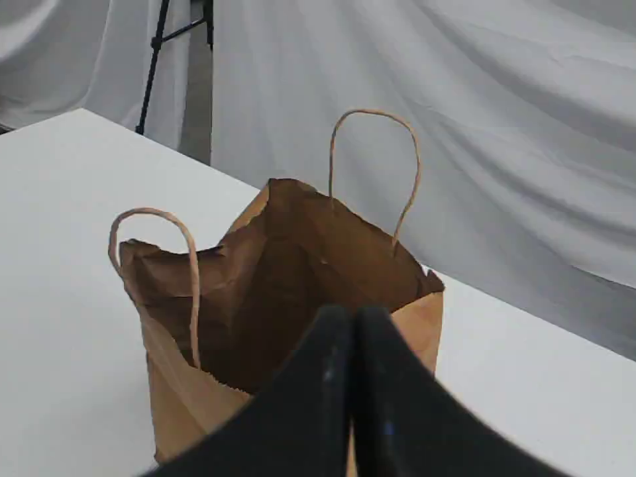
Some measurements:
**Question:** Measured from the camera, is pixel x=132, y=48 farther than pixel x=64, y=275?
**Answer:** yes

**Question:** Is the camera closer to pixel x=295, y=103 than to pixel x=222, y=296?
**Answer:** no

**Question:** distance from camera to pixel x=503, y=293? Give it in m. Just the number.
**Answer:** 1.48

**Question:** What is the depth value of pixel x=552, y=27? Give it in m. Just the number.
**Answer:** 1.09

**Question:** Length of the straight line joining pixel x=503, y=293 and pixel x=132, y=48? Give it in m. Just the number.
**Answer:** 1.26

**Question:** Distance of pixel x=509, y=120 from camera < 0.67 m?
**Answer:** no

